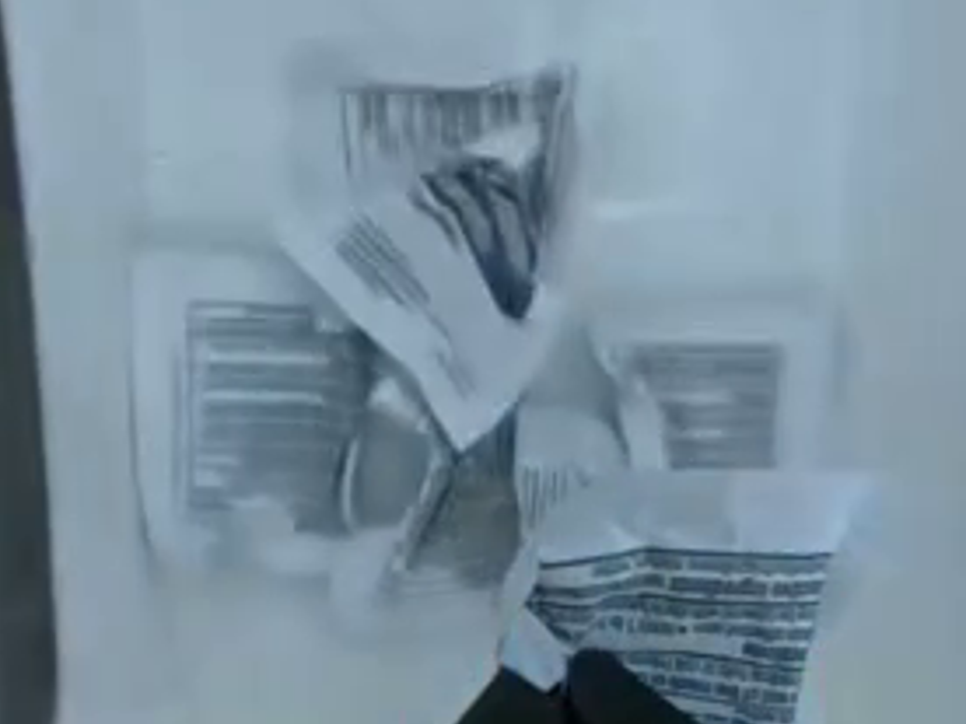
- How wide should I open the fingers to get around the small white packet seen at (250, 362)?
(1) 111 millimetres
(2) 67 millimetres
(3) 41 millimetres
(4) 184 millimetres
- 3
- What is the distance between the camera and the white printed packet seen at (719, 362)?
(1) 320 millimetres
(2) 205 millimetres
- 2
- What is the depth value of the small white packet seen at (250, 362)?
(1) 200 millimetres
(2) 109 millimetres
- 1
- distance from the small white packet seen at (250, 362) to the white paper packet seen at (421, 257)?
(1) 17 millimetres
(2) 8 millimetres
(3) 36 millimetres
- 3
